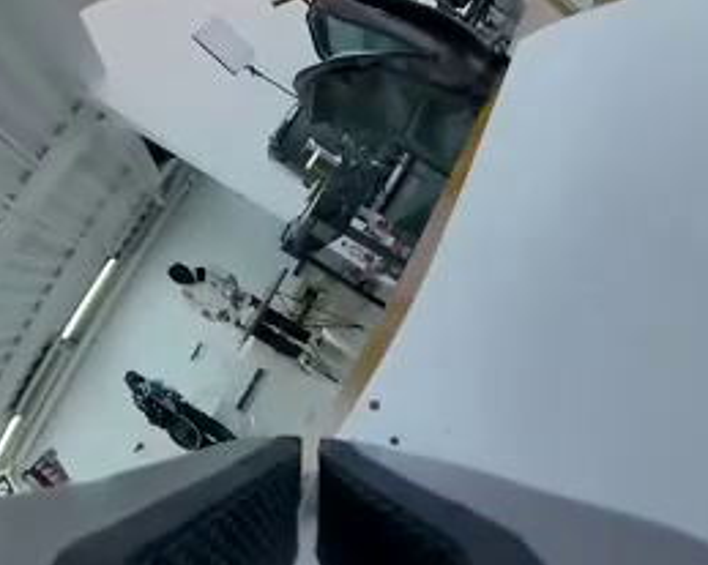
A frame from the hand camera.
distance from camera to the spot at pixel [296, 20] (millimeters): 3328
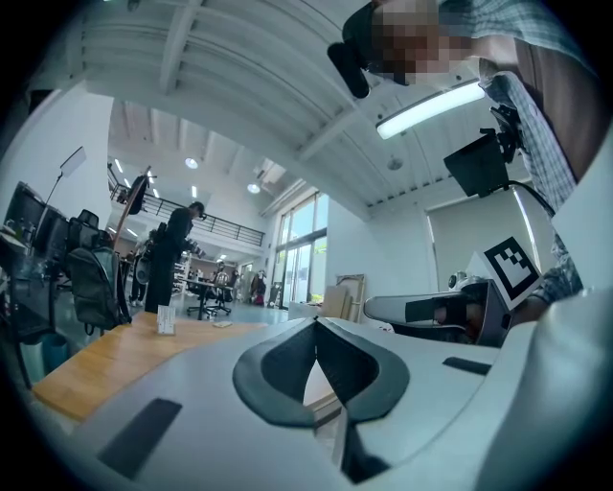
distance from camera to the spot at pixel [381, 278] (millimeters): 2519
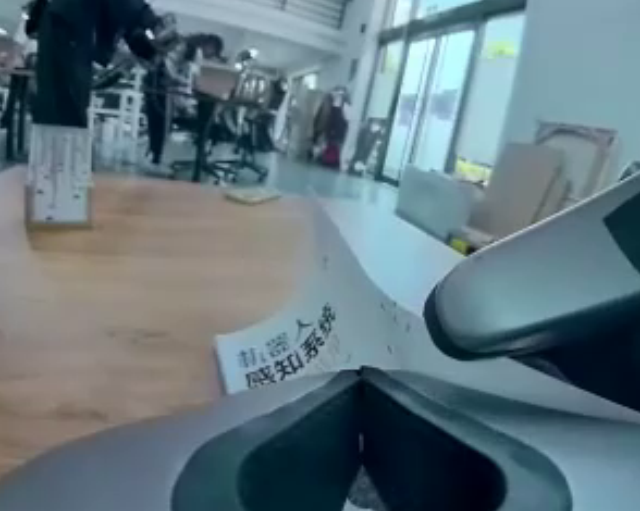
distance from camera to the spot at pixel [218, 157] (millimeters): 3346
